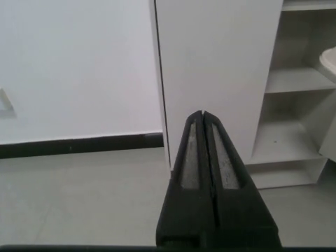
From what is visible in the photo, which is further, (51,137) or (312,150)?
(51,137)

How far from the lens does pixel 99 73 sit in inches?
29.11

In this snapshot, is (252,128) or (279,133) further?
(279,133)

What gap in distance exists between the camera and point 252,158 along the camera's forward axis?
2.150ft

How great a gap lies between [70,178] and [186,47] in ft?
2.043

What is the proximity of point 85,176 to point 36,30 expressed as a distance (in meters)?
0.477

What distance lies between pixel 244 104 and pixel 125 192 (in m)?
0.476

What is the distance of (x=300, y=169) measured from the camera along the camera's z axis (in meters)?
0.753

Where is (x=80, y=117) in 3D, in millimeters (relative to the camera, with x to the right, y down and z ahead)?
(-309, -30, 822)

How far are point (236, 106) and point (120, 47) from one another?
0.396 m

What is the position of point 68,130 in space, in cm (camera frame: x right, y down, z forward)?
(-36.2, 1.7, 84.9)

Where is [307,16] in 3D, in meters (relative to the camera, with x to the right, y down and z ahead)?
(0.410, -0.323, 0.642)

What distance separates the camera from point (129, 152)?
0.874 metres

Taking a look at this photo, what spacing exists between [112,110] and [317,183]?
0.748 metres

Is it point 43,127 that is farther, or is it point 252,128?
point 43,127

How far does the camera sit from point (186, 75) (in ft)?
1.570

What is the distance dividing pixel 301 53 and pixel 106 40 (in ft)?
2.026

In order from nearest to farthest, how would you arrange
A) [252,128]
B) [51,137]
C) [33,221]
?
1. [252,128]
2. [33,221]
3. [51,137]

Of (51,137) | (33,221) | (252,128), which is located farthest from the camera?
(51,137)

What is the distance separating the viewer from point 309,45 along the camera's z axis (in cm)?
67.9

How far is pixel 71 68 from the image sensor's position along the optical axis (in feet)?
2.389

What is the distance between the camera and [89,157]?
0.877 meters

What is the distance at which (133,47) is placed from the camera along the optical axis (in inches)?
27.47
